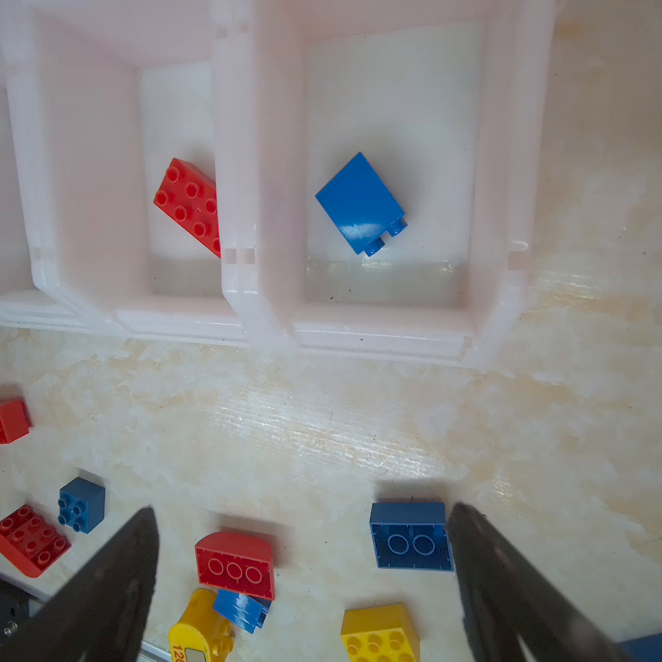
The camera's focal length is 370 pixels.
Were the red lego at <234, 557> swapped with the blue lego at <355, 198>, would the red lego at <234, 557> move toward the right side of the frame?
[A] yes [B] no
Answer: [A]
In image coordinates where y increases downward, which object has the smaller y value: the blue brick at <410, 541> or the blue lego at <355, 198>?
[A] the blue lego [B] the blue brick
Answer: [A]
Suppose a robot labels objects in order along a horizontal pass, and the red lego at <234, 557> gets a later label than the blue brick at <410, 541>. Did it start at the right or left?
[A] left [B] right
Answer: [B]
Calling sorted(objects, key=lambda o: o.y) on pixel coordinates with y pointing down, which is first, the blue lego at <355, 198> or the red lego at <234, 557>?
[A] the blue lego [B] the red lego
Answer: [A]
